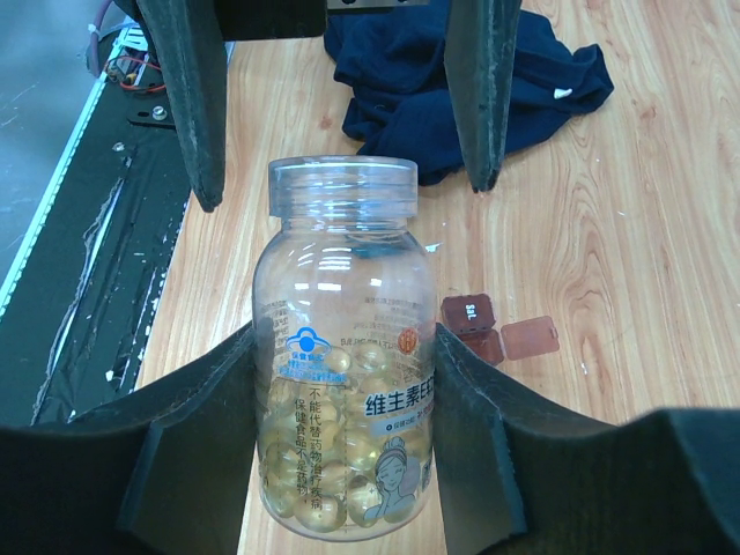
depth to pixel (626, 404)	0.352 m
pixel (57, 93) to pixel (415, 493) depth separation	0.339 m
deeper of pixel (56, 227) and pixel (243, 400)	pixel (56, 227)
